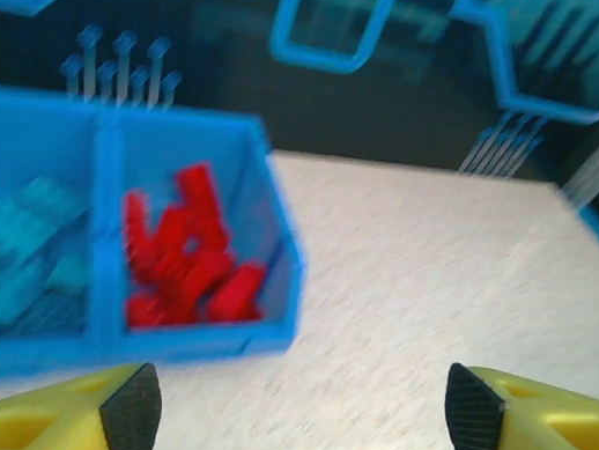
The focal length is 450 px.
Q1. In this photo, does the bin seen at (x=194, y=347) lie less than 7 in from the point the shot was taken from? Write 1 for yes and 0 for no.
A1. 0

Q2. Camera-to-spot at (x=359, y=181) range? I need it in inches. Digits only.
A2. 26.6

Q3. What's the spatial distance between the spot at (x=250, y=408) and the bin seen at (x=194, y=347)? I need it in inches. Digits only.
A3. 3.0

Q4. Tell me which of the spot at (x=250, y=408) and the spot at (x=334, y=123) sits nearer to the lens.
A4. spot at (x=250, y=408)

